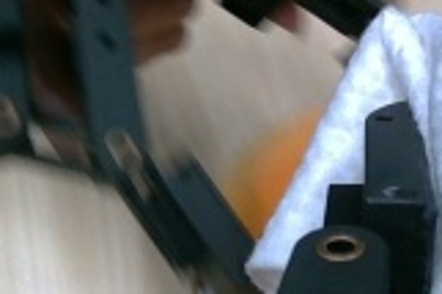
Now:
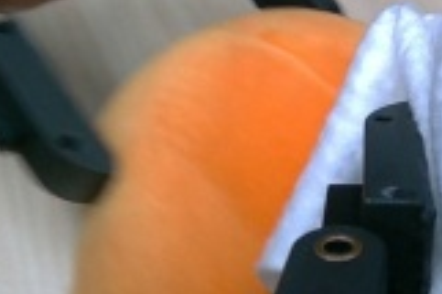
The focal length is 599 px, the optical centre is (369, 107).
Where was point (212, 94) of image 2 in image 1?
hidden
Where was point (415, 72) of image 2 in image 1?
moved
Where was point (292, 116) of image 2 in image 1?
out of view
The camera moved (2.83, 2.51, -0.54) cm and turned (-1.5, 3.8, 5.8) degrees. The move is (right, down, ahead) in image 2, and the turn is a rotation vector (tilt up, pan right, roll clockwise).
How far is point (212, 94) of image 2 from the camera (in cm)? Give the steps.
In image 1: hidden, so can't triangulate
Depth ≈ 12.4 cm
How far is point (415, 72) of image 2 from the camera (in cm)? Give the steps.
In image 1: it moved, so can't triangulate
Depth ≈ 11.3 cm
